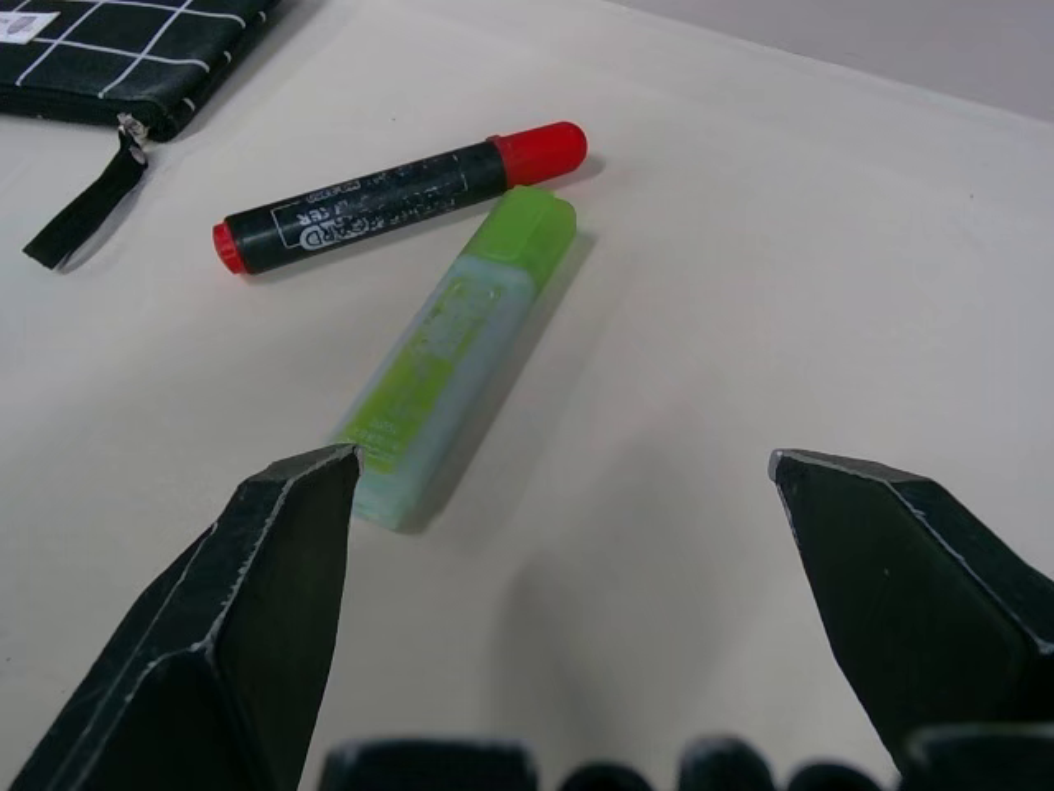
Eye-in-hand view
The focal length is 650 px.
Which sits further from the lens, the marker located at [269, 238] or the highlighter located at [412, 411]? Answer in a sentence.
Of the highlighter located at [412, 411] and the marker located at [269, 238], the more remote from the camera is the marker.
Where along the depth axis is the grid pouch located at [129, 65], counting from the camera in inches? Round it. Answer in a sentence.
In this image, the depth of the grid pouch located at [129, 65] is roughly 10 in.
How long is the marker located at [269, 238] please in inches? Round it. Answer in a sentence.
The estimated length of the marker located at [269, 238] is 5 in.
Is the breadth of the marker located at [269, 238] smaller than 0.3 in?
No.
